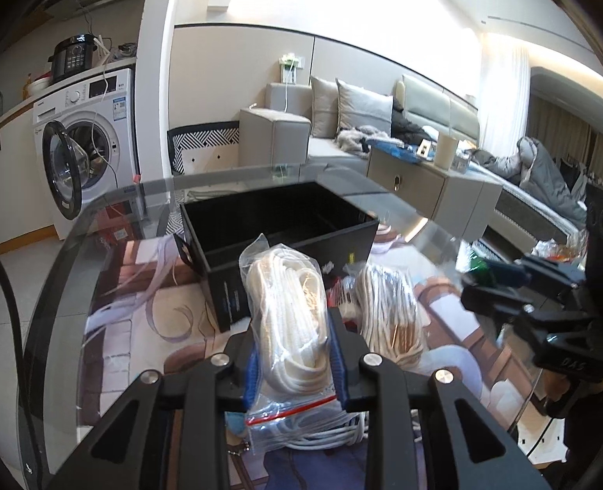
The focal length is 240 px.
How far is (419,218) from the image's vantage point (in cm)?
44.2

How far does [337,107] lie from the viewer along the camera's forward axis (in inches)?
56.56

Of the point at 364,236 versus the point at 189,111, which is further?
the point at 189,111

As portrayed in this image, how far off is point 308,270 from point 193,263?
13.0cm

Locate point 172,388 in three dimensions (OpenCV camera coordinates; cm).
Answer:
(-4.3, 4.8, 6.1)

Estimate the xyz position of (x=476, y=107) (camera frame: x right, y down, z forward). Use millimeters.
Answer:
(2550, -2028, 2354)

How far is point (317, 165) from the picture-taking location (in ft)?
2.10

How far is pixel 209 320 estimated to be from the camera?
0.664ft

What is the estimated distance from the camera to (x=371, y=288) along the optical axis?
19.1 centimetres

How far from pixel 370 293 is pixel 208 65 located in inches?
69.00

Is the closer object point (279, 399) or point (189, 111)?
point (279, 399)

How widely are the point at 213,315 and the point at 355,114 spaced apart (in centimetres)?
155.0

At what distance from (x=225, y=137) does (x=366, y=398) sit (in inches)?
71.10

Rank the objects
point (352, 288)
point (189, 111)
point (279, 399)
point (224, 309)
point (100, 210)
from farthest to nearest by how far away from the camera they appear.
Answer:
1. point (189, 111)
2. point (100, 210)
3. point (352, 288)
4. point (224, 309)
5. point (279, 399)

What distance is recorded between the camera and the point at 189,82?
1214mm

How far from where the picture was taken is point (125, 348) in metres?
0.16

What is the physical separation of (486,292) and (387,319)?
85 millimetres

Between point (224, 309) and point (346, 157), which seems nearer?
point (224, 309)

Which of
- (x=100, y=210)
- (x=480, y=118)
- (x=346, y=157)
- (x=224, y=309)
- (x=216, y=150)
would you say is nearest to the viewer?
(x=224, y=309)

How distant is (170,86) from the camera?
3.836 feet

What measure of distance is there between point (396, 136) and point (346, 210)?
170.8 cm

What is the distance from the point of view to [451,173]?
0.73 meters

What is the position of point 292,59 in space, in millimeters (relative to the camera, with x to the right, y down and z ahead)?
(-57, -1330, 1334)
